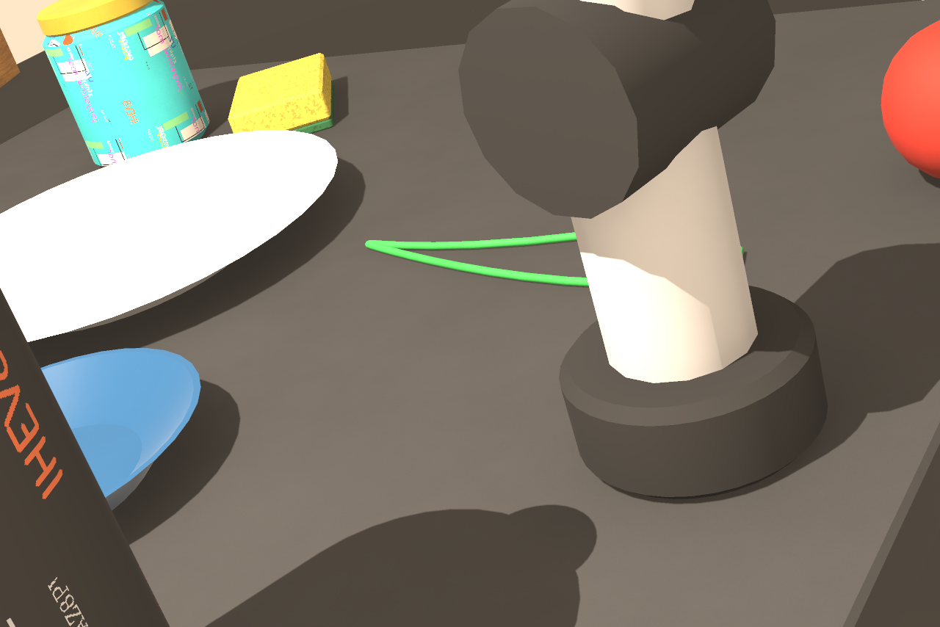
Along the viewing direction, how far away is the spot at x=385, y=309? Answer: Approx. 579 millimeters.
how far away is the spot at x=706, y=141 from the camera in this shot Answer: Approx. 366 millimeters.
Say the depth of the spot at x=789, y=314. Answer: Approx. 409 millimeters.
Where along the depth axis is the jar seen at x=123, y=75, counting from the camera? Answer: Approx. 863 millimeters.
